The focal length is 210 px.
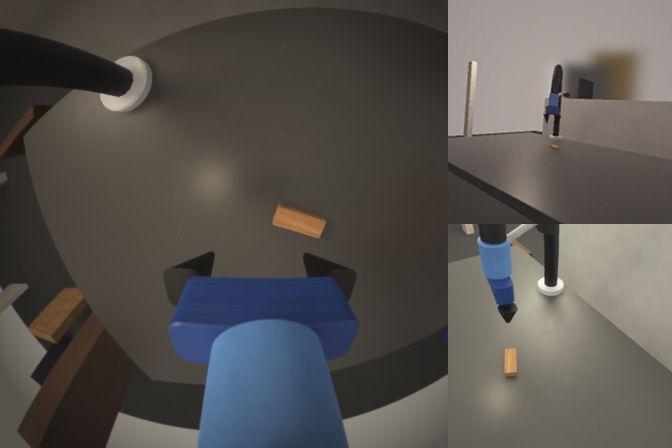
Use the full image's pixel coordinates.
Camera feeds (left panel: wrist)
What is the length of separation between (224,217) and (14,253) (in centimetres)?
273.8

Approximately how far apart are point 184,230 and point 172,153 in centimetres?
12.2

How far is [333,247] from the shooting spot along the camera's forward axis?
12.24 inches

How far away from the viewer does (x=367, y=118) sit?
0.748 ft

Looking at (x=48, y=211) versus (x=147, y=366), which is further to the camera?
(x=147, y=366)

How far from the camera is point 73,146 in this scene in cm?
30.9

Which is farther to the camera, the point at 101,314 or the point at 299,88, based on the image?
the point at 101,314

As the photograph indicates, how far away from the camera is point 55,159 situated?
32.5cm

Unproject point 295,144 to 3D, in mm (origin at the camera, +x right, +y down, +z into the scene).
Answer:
(96, -110, 263)

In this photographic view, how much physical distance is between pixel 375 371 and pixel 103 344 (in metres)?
2.611

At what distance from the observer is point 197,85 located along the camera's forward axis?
251 mm

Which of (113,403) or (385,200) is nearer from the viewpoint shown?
(385,200)

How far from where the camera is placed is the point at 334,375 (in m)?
1.520

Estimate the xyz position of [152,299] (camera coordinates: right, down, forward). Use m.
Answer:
(-0.153, 0.155, 0.408)

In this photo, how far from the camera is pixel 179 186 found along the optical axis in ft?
1.016

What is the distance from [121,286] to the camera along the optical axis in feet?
1.345

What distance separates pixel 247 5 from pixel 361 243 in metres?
0.620
